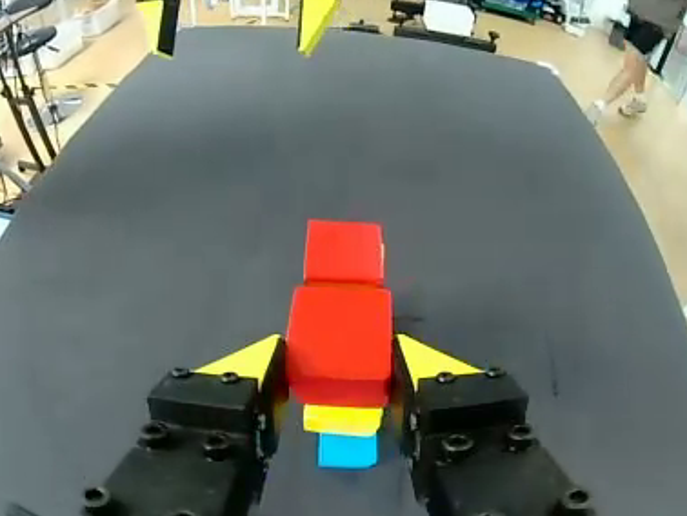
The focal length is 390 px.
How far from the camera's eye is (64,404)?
20.0 centimetres

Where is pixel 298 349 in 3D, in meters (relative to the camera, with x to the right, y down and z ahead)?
(-0.012, 0.025, 0.102)

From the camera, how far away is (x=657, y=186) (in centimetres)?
161.2

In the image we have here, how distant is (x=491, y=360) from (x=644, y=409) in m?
0.149

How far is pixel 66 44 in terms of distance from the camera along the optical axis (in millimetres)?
1929

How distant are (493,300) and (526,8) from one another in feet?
13.186

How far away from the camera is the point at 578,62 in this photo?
2.497 metres

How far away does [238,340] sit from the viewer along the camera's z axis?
0.815 ft

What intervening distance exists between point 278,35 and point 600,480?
67.9cm

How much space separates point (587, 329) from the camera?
0.265m

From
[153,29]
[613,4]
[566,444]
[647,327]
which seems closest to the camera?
[153,29]

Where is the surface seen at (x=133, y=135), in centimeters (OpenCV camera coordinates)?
(-23.4, -12.8, 36.4)

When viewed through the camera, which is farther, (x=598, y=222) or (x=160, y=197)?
(x=598, y=222)

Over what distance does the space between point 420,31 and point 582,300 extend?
2.099 metres

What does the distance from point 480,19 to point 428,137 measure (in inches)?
130.95

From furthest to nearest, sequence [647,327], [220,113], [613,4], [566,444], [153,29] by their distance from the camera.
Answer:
1. [613,4]
2. [220,113]
3. [647,327]
4. [566,444]
5. [153,29]

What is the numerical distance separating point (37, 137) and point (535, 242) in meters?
2.082

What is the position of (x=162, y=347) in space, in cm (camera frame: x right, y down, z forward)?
(-12.2, 6.5, 23.8)

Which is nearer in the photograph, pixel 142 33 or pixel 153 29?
pixel 153 29

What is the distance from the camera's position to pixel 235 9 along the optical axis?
2409 millimetres

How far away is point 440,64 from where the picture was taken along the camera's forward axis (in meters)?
0.503

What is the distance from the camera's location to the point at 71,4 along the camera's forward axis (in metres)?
2.591

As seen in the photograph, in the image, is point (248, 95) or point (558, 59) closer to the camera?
point (248, 95)
